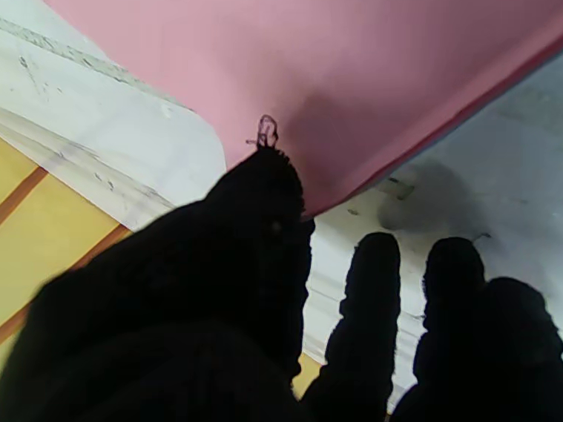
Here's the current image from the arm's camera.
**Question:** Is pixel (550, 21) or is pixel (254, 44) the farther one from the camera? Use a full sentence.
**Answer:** Of pixel (550, 21) and pixel (254, 44), the one farther from the camera is pixel (254, 44).

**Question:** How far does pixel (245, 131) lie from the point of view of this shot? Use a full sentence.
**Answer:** Pixel (245, 131) sits 5.9 inches from the camera.

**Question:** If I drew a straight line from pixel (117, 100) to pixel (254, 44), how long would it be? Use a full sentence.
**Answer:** Pixel (254, 44) lies at a distance from pixel (117, 100) of about 4.3 inches.

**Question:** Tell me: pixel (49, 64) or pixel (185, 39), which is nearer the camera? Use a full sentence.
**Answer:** Comparing how far pixel (49, 64) and pixel (185, 39) are from the camera, the nearer is pixel (185, 39).

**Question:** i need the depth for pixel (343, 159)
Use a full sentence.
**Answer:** From the look of it, pixel (343, 159) is 5.1 inches from the camera.

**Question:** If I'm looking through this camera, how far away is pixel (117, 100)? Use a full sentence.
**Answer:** From the viewpoint of this photo, pixel (117, 100) is 7.7 inches away.

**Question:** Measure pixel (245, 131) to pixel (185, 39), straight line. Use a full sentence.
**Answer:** The distance separating pixel (245, 131) and pixel (185, 39) is roughly 1.4 inches.

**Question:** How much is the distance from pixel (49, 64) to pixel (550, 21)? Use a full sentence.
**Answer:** The actual distance between pixel (49, 64) and pixel (550, 21) is close to 8.6 inches.

